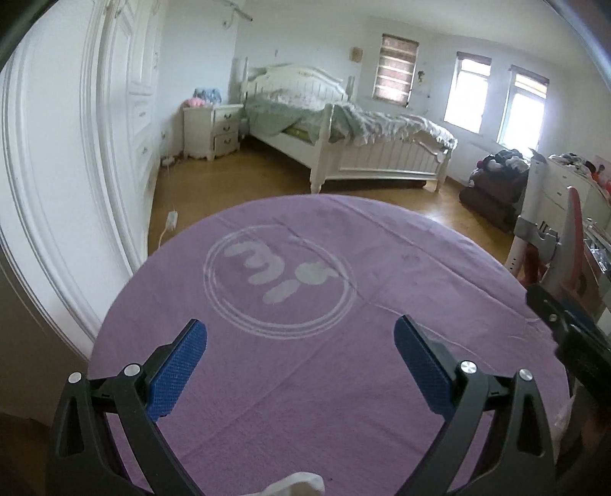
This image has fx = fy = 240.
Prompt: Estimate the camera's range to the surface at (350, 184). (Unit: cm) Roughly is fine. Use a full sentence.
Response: The surface at (350, 184) sits 207 cm from the camera.

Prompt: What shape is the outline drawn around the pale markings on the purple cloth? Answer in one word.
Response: Circle

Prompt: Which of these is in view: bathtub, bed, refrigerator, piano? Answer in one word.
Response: Bed

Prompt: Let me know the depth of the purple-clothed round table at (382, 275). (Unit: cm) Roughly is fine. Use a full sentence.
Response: Measured from the camera, the purple-clothed round table at (382, 275) is 25 cm away.

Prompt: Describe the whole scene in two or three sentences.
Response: A wide-angle view shows a bedroom with white walls and a wooden-looking floor, with a purple cloth-covered surface in the foreground and two dark gripper fingers with blue pads reaching over it. A white bed stands at the back beside a small white nightstand, with windows to its right. Tall white cabinet doors are on the left, and some clutter is piled up on the right.

